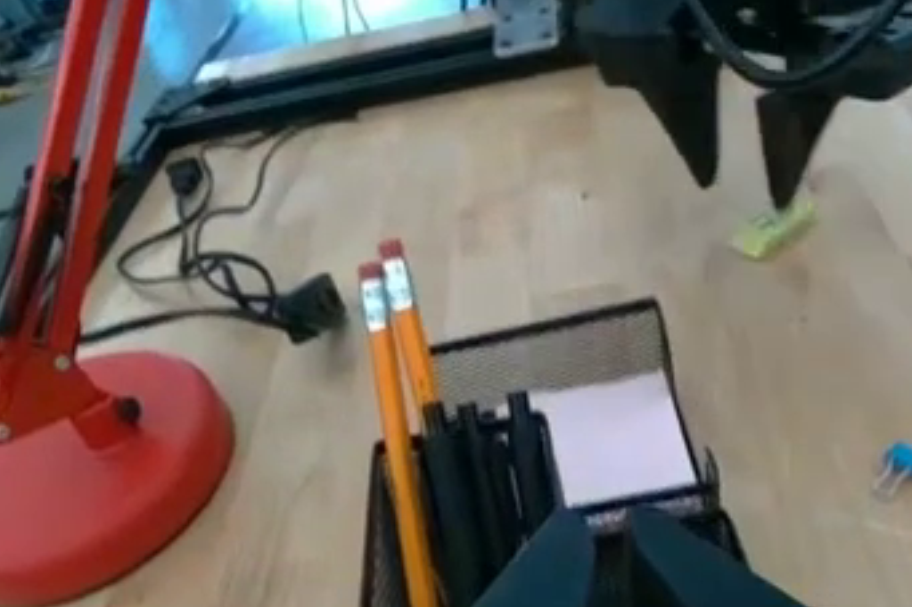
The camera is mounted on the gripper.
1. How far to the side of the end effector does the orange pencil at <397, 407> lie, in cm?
About 4.3 cm to the left.
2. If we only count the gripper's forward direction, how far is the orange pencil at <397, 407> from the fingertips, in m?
0.128 m more.
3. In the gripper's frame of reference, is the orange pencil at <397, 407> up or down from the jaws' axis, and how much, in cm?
You'd move 3.2 cm down.
